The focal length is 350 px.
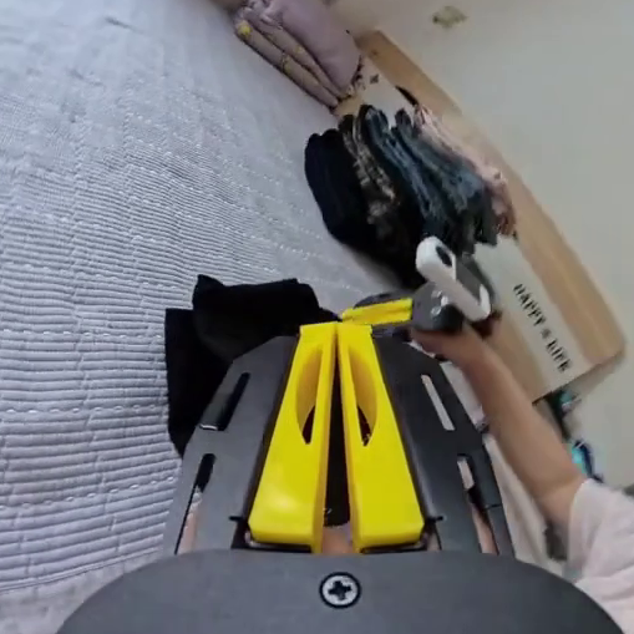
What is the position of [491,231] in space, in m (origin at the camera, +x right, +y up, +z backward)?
(0.483, 0.241, -0.882)

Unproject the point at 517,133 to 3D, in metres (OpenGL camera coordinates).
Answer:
(0.900, 0.840, -1.304)

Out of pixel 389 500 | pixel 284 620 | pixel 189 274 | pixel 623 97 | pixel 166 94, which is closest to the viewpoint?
pixel 284 620

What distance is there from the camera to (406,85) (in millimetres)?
1612

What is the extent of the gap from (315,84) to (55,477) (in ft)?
6.305

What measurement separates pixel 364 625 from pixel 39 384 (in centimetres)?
31.7

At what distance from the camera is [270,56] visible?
1393 mm

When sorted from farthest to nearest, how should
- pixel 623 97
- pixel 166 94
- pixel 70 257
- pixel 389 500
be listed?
pixel 623 97 → pixel 166 94 → pixel 70 257 → pixel 389 500

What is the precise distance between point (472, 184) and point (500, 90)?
1.075m

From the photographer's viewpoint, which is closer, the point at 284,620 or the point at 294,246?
the point at 284,620

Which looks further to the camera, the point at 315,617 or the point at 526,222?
the point at 526,222

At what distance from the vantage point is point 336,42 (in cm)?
153.2

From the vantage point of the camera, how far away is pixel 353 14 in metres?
1.662

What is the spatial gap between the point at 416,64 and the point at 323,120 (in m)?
0.704

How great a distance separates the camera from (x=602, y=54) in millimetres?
1025

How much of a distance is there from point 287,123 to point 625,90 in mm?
1538

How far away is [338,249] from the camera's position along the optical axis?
871 mm

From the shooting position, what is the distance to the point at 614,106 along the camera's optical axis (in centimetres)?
103.0

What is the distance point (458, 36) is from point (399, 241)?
4.952ft

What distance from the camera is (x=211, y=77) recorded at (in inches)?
33.30

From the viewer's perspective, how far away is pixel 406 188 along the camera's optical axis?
85.8 cm

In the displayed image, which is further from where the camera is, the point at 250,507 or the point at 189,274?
the point at 189,274

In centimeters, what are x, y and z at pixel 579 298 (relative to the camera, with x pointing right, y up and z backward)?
(103.2, 7.3, -114.0)
